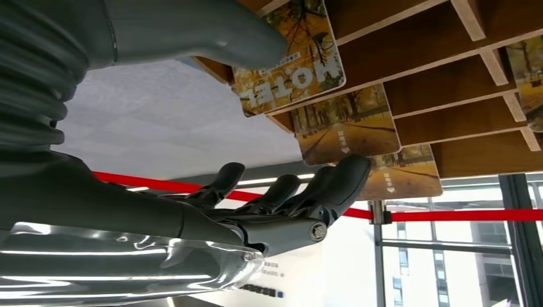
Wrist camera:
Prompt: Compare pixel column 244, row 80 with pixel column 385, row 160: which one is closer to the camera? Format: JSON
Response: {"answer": "pixel column 244, row 80"}

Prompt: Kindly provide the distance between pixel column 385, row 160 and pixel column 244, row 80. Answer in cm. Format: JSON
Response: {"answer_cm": 10.1}

